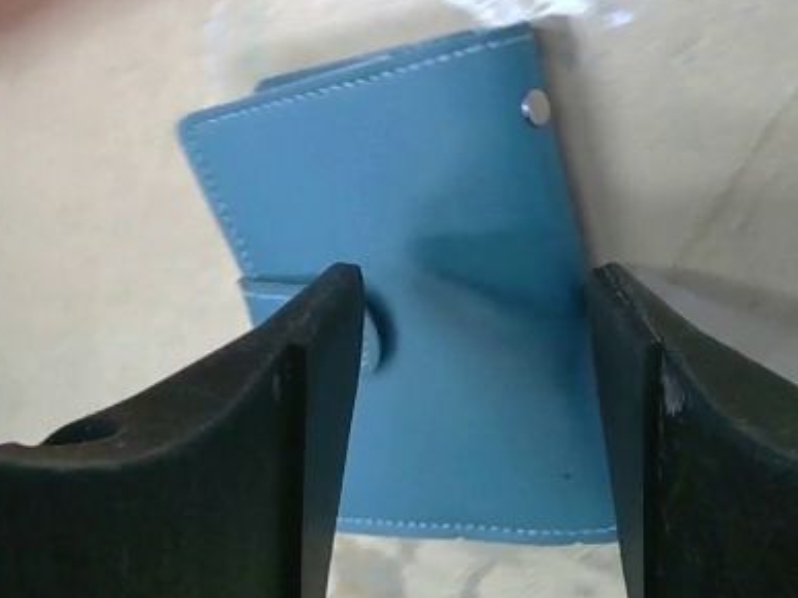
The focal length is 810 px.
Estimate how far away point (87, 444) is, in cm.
6.8
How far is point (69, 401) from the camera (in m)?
0.27
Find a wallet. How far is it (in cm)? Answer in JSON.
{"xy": [407, 163], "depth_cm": 15.8}
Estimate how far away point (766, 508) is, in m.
0.06
